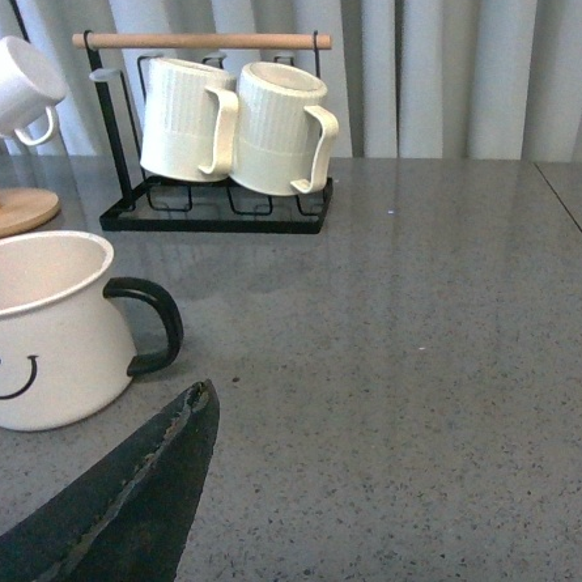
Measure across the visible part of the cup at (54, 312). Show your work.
Real span ≈ 12.0 cm
Opposite edges: (16, 236), (101, 407)
Span in pixels = √((101 - 16)² + (407 - 236)²) = 191 px
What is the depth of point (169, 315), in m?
0.308
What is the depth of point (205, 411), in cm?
9.3
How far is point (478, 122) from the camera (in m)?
0.735
